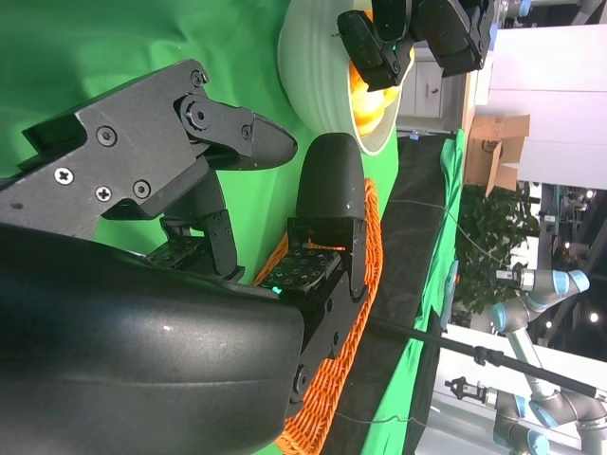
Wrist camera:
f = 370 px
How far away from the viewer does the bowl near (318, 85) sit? 0.311 m
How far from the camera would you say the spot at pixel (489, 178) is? 2.140 m
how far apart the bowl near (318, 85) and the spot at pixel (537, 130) 2.295 m
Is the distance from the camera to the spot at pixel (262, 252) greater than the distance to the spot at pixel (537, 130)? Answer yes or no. no
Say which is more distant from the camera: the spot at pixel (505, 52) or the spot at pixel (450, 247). the spot at pixel (505, 52)
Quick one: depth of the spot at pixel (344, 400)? 0.843 m
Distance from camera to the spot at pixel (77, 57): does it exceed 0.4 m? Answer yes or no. no
